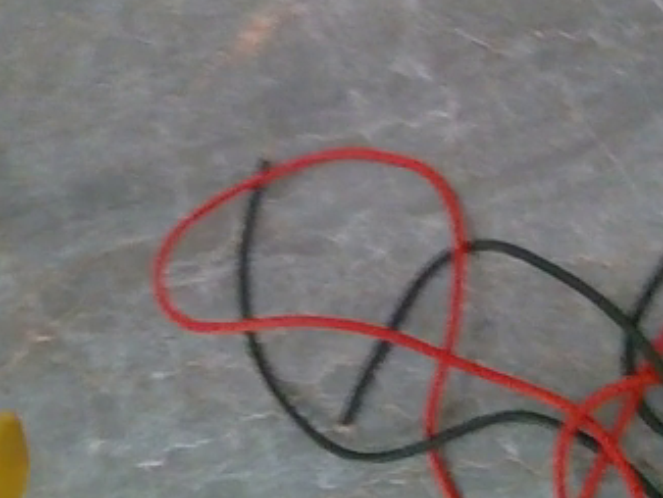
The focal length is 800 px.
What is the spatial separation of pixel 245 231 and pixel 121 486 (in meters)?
0.104

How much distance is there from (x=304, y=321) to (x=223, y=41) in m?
0.120

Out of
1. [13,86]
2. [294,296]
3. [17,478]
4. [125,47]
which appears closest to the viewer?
[17,478]

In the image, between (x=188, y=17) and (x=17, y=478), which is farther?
(x=188, y=17)

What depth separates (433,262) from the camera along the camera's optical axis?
252 millimetres

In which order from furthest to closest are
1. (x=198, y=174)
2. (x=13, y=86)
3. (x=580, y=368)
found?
(x=13, y=86)
(x=198, y=174)
(x=580, y=368)

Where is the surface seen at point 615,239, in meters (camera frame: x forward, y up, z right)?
(0.229, 0.003, 0.082)

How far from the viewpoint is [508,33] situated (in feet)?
0.809

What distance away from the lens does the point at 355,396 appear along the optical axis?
0.856 feet

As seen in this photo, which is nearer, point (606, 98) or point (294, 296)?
point (606, 98)

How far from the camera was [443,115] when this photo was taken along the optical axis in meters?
0.255

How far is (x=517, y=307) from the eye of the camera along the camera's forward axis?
241 mm

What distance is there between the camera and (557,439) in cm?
22.1

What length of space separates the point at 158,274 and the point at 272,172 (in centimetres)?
6.0

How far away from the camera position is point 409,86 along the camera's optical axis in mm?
261

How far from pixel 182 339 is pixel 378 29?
131 mm

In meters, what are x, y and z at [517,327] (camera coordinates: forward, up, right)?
(0.240, -0.023, 0.055)

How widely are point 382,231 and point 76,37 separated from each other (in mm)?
166

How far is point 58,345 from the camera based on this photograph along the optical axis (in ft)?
1.058

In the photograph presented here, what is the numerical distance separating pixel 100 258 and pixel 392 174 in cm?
12.6

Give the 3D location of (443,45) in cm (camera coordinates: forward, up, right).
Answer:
(25.7, 6.7, 3.7)

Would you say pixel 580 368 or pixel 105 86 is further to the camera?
pixel 105 86

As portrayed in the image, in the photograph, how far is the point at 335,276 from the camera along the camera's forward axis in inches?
10.59
